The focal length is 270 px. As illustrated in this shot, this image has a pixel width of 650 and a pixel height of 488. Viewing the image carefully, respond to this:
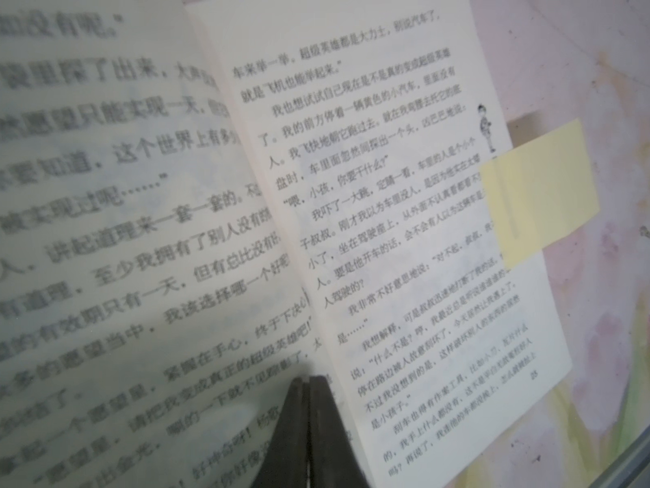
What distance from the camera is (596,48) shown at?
189mm

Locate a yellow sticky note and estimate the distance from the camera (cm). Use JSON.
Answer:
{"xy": [540, 190], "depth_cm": 14.5}

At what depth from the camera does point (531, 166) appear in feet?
0.469

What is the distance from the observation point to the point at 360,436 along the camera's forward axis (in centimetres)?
11.5

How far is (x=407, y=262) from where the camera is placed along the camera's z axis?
0.120 metres

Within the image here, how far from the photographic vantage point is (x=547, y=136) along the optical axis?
0.145m

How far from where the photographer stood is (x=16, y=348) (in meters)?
0.058

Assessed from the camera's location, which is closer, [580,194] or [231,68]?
[231,68]

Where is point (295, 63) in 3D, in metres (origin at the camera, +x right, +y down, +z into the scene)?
(-0.011, -0.063, 0.100)

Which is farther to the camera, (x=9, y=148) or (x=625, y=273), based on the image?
(x=625, y=273)

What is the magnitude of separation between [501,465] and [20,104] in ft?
0.814

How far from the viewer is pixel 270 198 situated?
0.098m

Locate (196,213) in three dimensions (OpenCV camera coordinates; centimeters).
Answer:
(-3.6, -0.8, 7.5)

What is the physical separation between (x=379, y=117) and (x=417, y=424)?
125mm

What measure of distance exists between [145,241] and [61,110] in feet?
0.111

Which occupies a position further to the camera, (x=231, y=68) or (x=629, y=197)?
(x=629, y=197)

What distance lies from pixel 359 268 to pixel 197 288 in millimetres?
62

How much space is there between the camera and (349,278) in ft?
0.363
